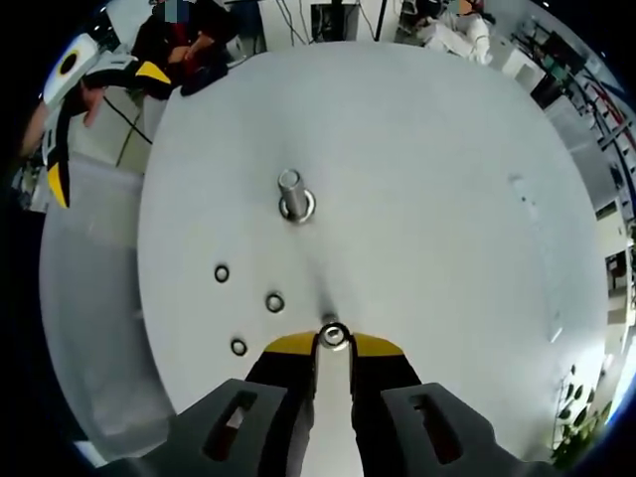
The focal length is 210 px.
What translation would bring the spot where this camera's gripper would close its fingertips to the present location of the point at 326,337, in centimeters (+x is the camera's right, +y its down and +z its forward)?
(-0.3, -0.3, -0.1)

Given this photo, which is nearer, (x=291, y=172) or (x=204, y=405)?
(x=204, y=405)

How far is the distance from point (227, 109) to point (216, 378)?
36.8 centimetres

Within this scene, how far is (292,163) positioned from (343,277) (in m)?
0.139

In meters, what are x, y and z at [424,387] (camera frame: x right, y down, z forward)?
(0.035, 0.050, 0.056)

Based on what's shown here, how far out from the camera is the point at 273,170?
0.739ft

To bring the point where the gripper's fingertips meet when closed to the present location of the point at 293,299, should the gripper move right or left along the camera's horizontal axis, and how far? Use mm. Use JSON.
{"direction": "left", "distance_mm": 34}

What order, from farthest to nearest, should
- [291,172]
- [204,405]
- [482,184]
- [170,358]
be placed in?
[482,184], [170,358], [291,172], [204,405]

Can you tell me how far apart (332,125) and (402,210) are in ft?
0.461

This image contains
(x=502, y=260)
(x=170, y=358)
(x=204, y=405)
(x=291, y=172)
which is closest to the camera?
(x=204, y=405)

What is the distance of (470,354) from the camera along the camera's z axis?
17.4cm

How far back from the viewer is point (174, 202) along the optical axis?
21.9cm

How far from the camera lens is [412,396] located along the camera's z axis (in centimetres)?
5.3

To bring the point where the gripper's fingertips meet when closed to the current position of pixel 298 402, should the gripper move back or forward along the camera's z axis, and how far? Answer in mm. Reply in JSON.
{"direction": "back", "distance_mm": 72}

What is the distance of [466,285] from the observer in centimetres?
19.3

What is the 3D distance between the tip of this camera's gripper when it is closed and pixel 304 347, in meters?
0.043

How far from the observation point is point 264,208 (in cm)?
21.4

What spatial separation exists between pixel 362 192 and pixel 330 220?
0.047 meters

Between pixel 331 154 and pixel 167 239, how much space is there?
0.225 m

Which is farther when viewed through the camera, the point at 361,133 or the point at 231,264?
the point at 361,133

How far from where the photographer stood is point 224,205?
8.49 inches

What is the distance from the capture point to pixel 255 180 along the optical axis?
0.729 feet

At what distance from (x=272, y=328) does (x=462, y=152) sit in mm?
329

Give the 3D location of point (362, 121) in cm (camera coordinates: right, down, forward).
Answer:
(4.9, -16.2, 24.4)

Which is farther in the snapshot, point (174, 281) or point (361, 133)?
point (361, 133)

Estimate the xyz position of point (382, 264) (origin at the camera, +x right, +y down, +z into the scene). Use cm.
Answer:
(5.5, 2.0, 19.9)

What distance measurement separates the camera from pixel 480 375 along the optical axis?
166 mm
